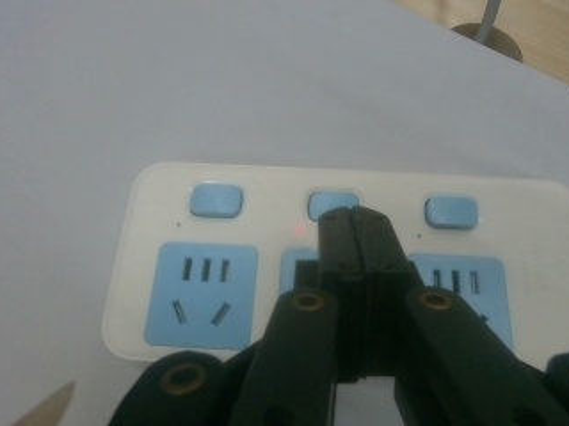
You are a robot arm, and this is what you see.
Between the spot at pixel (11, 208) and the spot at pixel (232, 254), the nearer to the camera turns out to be the spot at pixel (232, 254).
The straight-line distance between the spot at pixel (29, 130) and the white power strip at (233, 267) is 5.2 inches.
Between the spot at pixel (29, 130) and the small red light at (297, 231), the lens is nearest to the small red light at (297, 231).
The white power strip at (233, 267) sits 5.2 inches from the camera.
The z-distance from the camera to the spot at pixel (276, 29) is 8.1 inches.
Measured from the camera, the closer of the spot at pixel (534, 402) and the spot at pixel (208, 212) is the spot at pixel (534, 402).
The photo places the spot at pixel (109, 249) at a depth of 6.6 inches.
